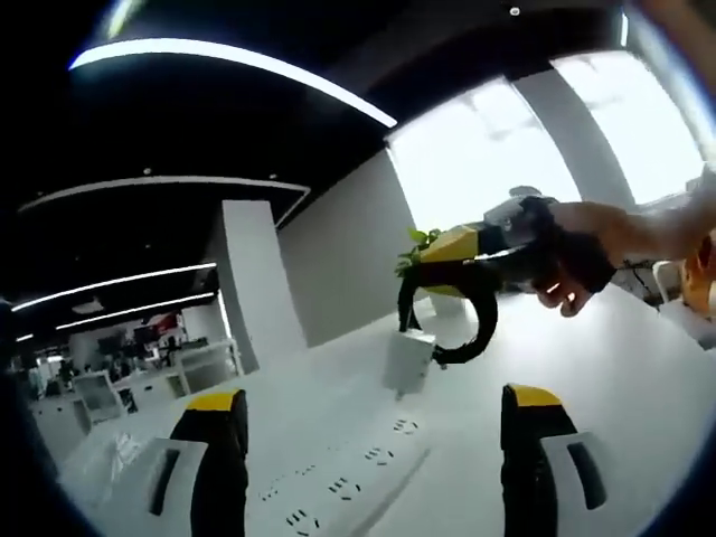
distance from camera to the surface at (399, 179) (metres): 2.56
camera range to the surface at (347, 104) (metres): 1.79
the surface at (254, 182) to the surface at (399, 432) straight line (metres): 3.31
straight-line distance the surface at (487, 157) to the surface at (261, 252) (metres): 3.24
